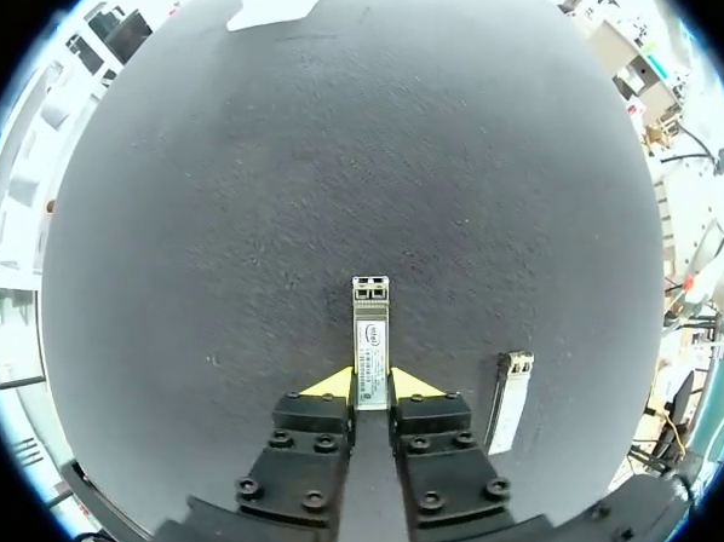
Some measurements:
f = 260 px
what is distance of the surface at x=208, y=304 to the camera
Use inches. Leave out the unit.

4.1

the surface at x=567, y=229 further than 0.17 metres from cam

no

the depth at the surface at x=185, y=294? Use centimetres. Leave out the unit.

10.5

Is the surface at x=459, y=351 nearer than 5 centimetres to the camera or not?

no

